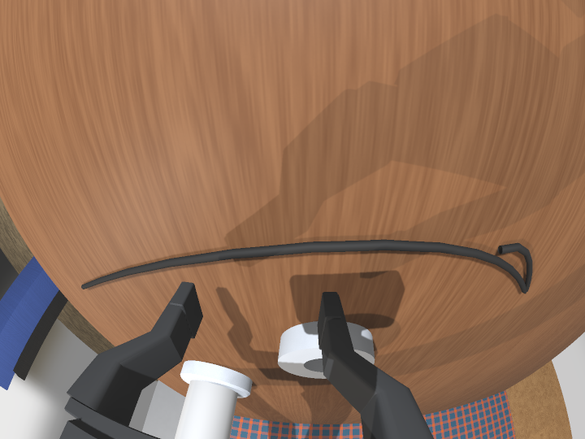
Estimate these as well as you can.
- Is the roll of tape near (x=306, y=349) less than 7 centimeters from the gripper's fingertips? Write 1 for yes and 0 for no.
- 1
- what sideways move puts the gripper in line with point (x=118, y=177)? Round it.
- Left 7 centimeters.
- which direction should the robot hand go, and how much, to face point (x=291, y=401) straight on
Round it.
- Right 1 centimeter; down 32 centimeters.
- In the wrist view, how should the gripper be shifted to sit in line with point (x=442, y=384)? Round it.
- Right 24 centimeters; down 26 centimeters.
- Ignoring left-right and up-down, how far ahead of the fingers along the tool axis is point (x=442, y=384)? Round it.
- 6 centimeters.
- Along the gripper's forward direction, how far do the fingertips have left to point (x=291, y=401)? Round it.
- 8 centimeters.
- Say the depth of point (x=118, y=177). Round it.
- 9 centimeters.
